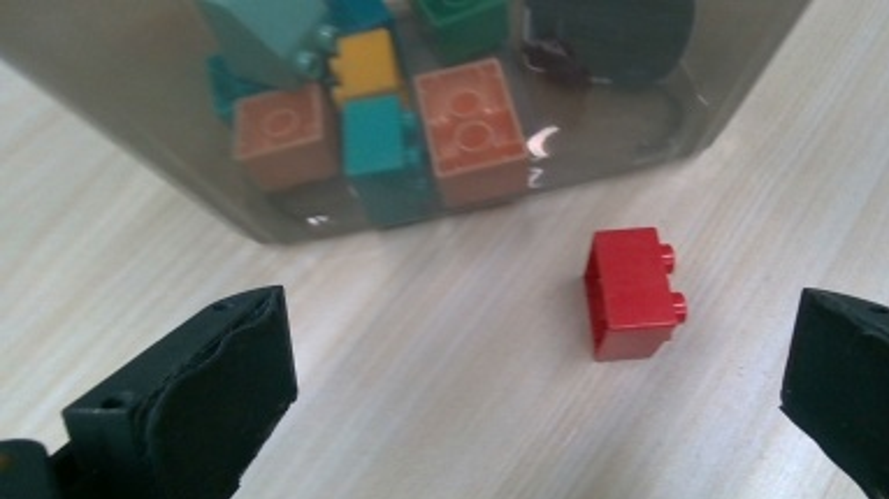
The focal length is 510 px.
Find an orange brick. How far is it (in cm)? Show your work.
Location: (284, 149)
Endpoints: (236, 148), (336, 129)
Size in pixels = √((336 - 236)² + (148 - 129)²) = 102 px
True size ≈ 2.8 cm
Depth = focal length × true size / size in pixels = 510 × 2.8 / 102 = 14.0 cm
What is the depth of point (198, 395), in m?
0.07
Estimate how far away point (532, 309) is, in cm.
17.6
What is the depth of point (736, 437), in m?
0.15
